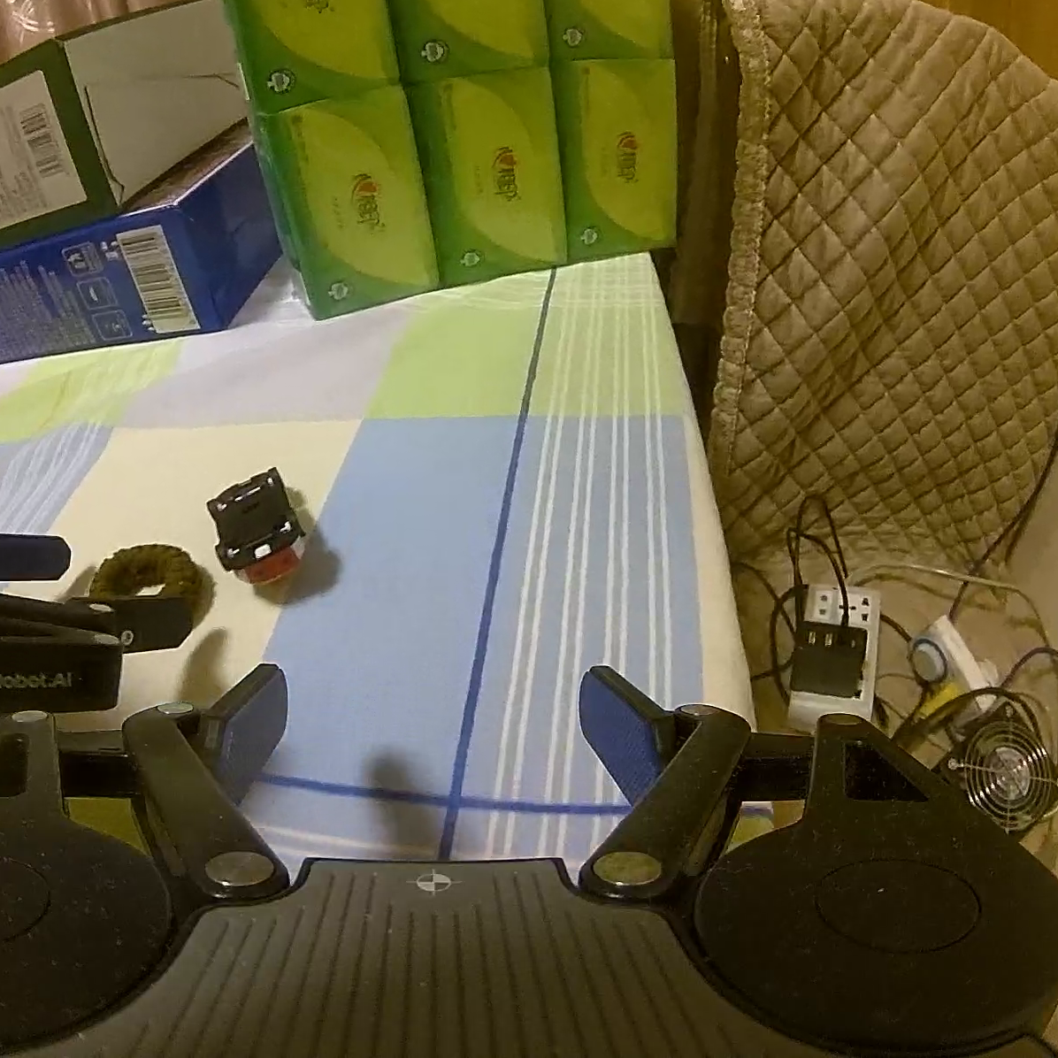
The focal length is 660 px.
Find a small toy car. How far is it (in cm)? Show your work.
Position in the image: (259, 532)
Endpoints: (215, 549), (295, 515)
Apparent span = √((295 − 215)² + (549 − 515)²) = 87 px
True span ≈ 3.3 cm
Depth = focal length × true span / apparent span = 660 × 3.3 / 87 = 25.0 cm
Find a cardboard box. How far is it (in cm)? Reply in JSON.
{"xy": [43, 145], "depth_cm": 29.9}
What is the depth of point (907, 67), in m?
0.29
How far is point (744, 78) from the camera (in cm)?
32.3
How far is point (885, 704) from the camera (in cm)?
46.3
